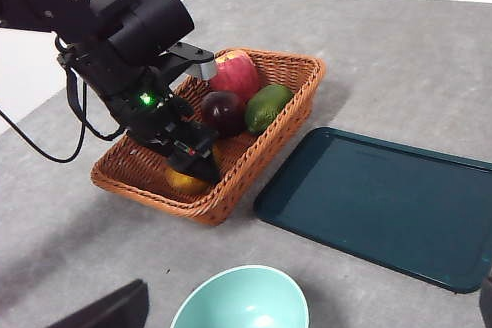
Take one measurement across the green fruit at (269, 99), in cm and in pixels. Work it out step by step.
Actual size ≈ 7.5 cm
Opposite edges: (246, 127), (283, 85)
Apparent size = √((283 − 246)² + (127 − 85)²) = 56 px
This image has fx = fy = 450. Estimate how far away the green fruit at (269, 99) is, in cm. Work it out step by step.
Distance = focal length × actual size / apparent size = 450 × 7.5 / 56 = 60.3 cm
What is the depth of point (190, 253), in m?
0.50
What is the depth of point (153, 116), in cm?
44.8
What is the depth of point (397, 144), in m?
0.55
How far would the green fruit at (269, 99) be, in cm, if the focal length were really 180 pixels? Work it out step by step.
Distance = focal length × actual size / apparent size = 180 × 7.5 / 56 = 24.1 cm
